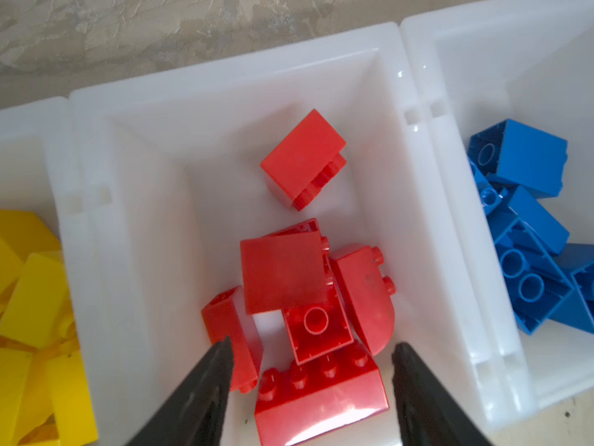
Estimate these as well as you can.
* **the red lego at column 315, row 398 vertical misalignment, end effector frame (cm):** 5.1 down
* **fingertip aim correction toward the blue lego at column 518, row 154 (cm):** 11.1 to the right, 4.0 up
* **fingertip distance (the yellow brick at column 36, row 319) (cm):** 11.9
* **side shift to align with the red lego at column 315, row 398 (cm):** 0.1 to the left
